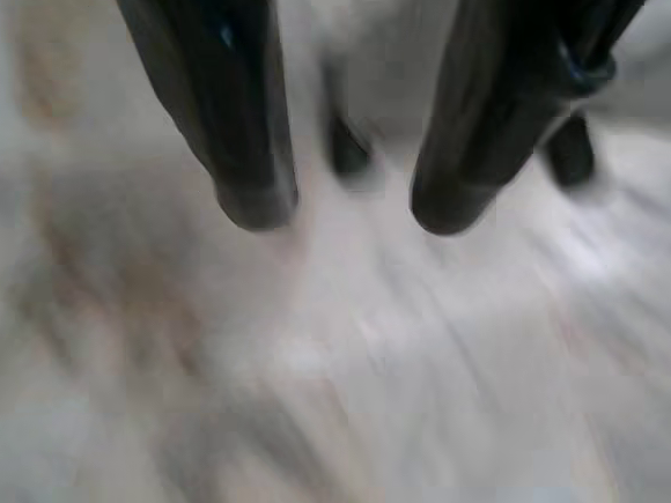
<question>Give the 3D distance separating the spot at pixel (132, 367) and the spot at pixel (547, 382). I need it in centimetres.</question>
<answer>57.3 centimetres</answer>
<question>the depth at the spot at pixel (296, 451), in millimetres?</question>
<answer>627 millimetres</answer>
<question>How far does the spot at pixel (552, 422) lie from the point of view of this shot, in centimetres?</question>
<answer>63.7 centimetres</answer>
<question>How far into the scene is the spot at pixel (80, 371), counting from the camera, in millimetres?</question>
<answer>620 millimetres</answer>
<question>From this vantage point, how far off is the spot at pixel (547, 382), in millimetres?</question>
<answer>636 millimetres</answer>
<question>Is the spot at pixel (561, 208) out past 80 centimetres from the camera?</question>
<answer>no</answer>
